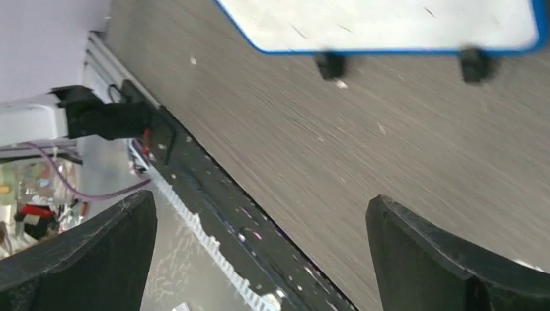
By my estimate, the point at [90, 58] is 914 mm from the camera.
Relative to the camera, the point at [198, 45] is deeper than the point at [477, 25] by 327 mm.
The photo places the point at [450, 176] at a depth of 360 mm.
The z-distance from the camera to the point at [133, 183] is 811 mm.
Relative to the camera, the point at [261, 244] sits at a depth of 549 mm.
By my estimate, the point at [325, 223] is 468 mm from the camera.
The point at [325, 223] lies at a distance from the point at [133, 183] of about 473 mm.
